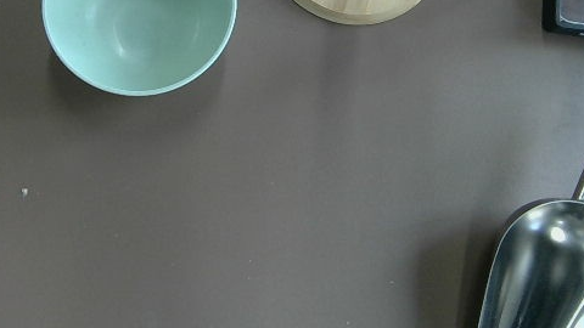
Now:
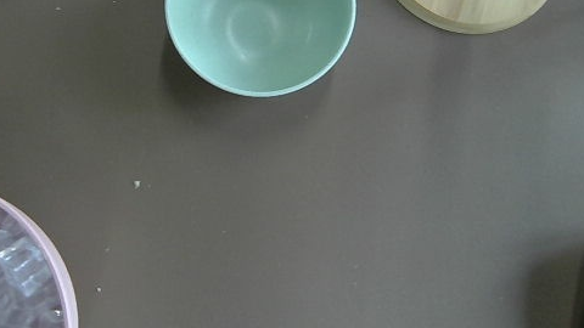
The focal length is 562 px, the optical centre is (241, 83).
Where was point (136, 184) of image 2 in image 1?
[24, 192]
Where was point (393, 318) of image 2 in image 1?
[289, 311]
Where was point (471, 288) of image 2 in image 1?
[364, 276]
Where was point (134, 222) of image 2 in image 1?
[23, 232]
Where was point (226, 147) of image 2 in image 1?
[118, 149]
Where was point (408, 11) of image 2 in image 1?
[297, 5]
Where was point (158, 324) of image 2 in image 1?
out of view
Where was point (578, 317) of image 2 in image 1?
[468, 297]
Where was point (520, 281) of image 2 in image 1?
[411, 265]
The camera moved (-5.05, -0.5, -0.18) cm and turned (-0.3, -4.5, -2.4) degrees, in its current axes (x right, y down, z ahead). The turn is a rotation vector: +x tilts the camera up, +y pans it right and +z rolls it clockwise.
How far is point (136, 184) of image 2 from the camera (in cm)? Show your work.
Same point in image 1: (24, 192)
Lens distortion: small
Corrected for the turn = (24, 192) rotated by (0.3, 4.5, 2.4) degrees = (69, 178)
Shift in x = 69 - 136 = -67 px
Pixels from centre = 69 - 241 = -172 px
Depth = (focal length * move right - pixels from centre * move ahead) / shift = (562 * (-5.05) - (-172) * (-0.18)) / (-67) = (-2838.1 - 30.96) / (-67) = -2869.06 / (-67) = 42.8 cm
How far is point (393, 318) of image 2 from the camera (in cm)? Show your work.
Same point in image 1: (289, 311)
Lens distortion: small
Corrected for the turn = (289, 311) rotated by (0.3, 4.5, 2.4) degrees = (324, 312)
Shift in x = 324 - 393 = -69 px
Pixels from centre = 324 - 241 = 83 px
Depth = (focal length * move right - pixels from centre * move ahead) / shift = (562 * (-5.05) - 83 * (-0.18)) / (-69) = (-2838.1 - (-14.94)) / (-69) = -2823.16 / (-69) = 40.9 cm
